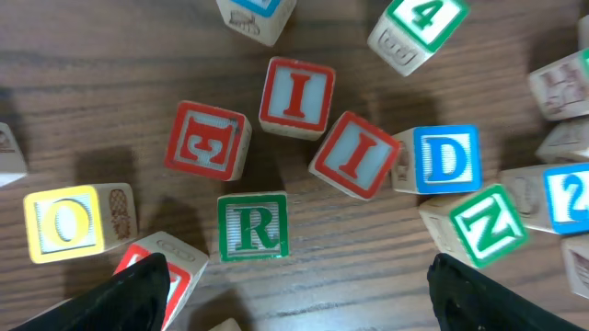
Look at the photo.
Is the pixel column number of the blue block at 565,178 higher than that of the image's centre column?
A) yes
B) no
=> A) yes
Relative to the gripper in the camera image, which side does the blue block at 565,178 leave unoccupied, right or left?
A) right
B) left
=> B) left
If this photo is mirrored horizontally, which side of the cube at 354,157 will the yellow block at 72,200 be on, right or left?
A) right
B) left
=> A) right
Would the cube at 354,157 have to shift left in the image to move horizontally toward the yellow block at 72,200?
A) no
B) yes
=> B) yes
